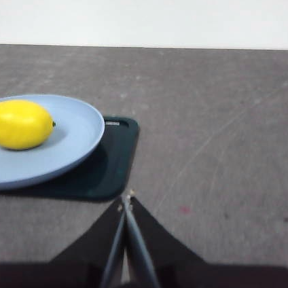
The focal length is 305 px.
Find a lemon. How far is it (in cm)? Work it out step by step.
Position in the image: (17, 123)
Opposite edges: (17, 100), (17, 149)
Size in the image = 149 - 100 = 49 px
True size ≈ 5.6 cm
Distance from the camera = focal length · true size / size in the image = 305 · 5.6 / 49 = 34.9 cm
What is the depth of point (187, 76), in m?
0.566
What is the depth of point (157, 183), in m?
0.322
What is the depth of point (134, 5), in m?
0.680
